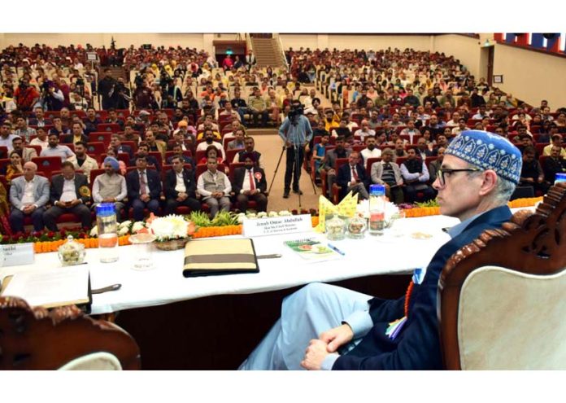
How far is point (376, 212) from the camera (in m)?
2.895
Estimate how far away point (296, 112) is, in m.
7.426
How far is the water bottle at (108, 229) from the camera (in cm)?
269.1
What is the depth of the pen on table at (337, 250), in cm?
262.5
